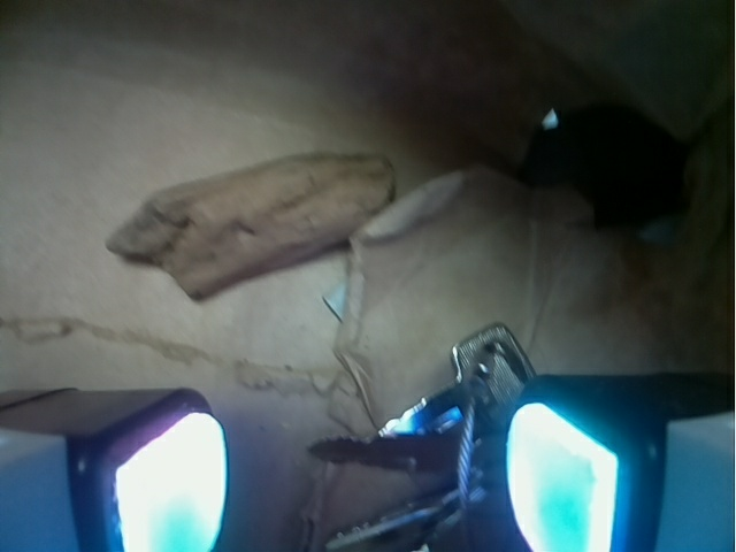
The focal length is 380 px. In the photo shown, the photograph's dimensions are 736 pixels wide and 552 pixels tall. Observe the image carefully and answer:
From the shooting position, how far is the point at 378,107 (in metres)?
0.10

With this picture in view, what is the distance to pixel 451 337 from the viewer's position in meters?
0.10

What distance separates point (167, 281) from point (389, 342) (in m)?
0.06

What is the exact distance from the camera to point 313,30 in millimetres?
95

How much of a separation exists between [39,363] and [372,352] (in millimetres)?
76

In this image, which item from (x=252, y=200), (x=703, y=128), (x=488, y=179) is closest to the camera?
(x=703, y=128)

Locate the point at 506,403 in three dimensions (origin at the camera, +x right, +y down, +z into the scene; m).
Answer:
(0.041, 0.032, 0.098)

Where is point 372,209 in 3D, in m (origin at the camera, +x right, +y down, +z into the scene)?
(0.005, -0.017, 0.089)

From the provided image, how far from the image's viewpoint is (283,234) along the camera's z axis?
83 millimetres

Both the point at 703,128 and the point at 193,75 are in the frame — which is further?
the point at 193,75

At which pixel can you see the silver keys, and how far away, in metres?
(487, 363), 0.100 metres

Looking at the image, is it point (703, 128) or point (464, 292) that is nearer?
point (703, 128)

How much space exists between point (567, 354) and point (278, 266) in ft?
0.26

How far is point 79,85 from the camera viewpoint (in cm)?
8.8

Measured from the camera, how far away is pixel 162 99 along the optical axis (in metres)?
0.09

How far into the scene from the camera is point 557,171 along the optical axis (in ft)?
0.33

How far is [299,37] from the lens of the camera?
0.10 meters

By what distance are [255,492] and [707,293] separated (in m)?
0.11
